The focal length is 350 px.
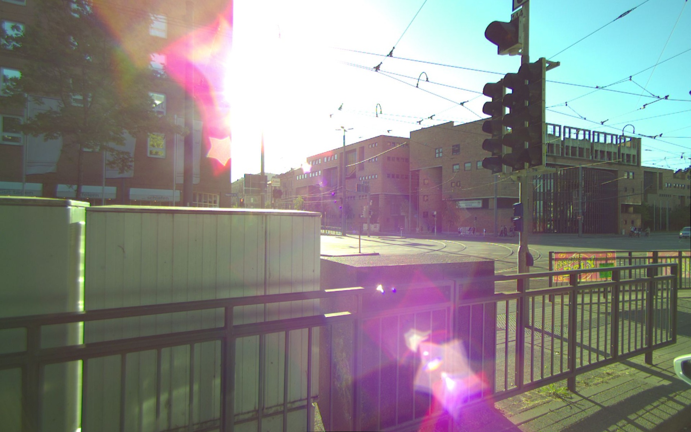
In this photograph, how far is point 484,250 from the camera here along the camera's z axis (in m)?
19.8

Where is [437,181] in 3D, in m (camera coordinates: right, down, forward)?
(18.44, -7.40, 73.42)

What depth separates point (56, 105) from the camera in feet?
36.5

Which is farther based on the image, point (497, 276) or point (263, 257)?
point (263, 257)

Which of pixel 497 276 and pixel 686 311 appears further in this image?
pixel 497 276

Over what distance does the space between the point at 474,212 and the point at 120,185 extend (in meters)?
56.6

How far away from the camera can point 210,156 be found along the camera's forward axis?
27.0 metres

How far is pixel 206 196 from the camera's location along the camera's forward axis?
28.4m

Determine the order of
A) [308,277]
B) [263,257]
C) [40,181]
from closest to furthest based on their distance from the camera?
[308,277] → [263,257] → [40,181]

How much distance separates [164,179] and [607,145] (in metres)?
83.3

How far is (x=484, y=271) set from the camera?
11.5 metres

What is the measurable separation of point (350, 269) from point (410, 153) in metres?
68.5

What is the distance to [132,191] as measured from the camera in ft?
79.4

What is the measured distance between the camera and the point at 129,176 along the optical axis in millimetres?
24460

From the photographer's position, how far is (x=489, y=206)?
62.9m

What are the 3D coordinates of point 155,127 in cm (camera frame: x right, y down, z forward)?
(-771, -349, 1419)

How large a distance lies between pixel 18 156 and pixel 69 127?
535 inches

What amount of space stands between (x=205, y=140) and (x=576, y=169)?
57.5 meters

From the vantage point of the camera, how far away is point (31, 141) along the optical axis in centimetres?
1841

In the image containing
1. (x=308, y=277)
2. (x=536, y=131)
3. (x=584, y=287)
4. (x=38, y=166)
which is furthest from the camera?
(x=38, y=166)

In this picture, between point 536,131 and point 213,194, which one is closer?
point 536,131

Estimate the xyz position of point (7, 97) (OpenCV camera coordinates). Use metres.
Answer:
(-10.58, -3.63, 11.02)

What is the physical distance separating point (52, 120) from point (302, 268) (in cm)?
992
